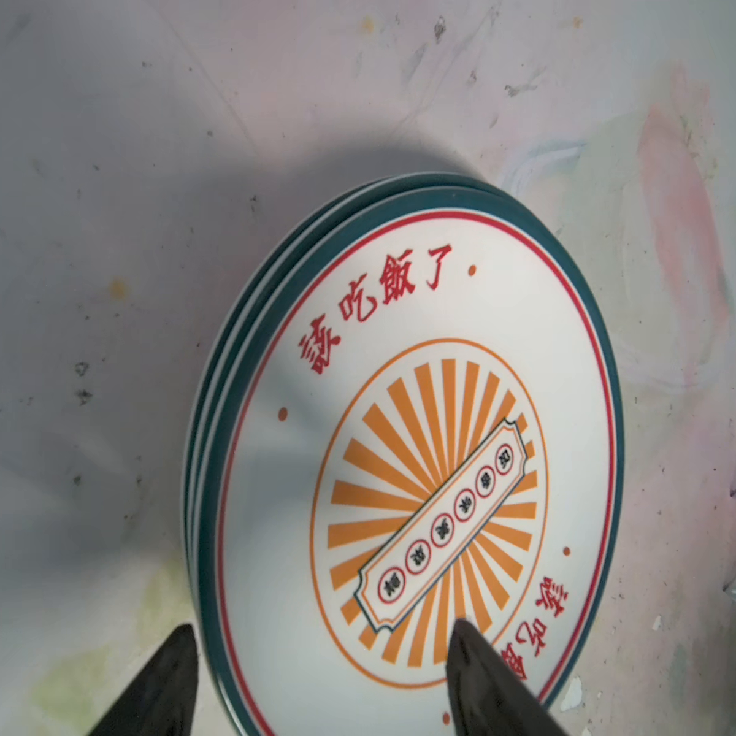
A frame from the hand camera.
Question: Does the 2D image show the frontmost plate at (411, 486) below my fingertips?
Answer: no

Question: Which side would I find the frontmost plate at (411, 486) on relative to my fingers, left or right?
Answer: right

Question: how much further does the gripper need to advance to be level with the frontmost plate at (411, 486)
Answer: about 0.050 m

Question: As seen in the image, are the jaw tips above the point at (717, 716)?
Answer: yes

